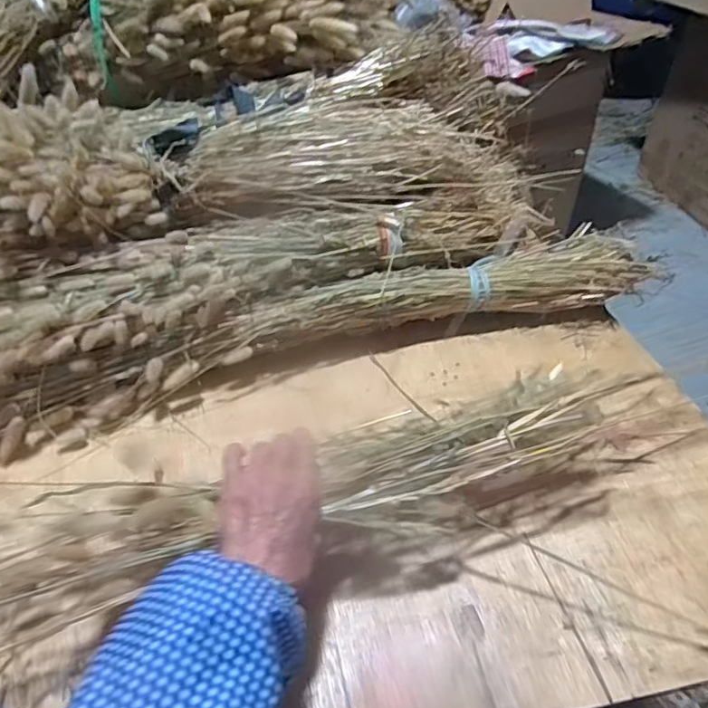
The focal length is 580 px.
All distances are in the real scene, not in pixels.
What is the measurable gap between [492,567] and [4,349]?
0.494 meters

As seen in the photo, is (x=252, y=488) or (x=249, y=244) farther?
(x=249, y=244)

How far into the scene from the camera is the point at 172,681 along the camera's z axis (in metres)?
0.292

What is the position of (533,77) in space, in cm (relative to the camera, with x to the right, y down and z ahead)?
(39.8, -62.9, 135.5)

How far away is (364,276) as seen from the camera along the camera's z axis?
2.208 ft

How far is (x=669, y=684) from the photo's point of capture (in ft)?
1.413

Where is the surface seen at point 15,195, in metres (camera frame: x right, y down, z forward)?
(-0.348, -0.163, 0.560)

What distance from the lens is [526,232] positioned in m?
0.761

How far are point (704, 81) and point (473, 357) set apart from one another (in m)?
1.655

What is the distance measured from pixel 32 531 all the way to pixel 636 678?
0.507 metres

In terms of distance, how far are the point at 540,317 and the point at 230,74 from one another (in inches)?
22.84

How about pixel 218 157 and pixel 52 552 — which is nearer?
pixel 52 552

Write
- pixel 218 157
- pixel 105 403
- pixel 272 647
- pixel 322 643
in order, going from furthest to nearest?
pixel 218 157, pixel 105 403, pixel 322 643, pixel 272 647

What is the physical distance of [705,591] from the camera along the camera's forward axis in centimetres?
47.5

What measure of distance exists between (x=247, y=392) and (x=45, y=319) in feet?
0.729

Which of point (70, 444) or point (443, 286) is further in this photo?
point (443, 286)

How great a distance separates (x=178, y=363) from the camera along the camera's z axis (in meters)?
0.598

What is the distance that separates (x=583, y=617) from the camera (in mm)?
460

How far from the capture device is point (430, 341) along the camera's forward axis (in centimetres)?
68.7

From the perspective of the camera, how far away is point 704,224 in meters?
1.907

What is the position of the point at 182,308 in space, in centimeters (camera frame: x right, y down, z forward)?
(-18.4, -4.9, 59.5)

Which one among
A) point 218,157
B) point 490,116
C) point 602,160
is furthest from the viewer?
point 602,160

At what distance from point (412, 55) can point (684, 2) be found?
1470 mm
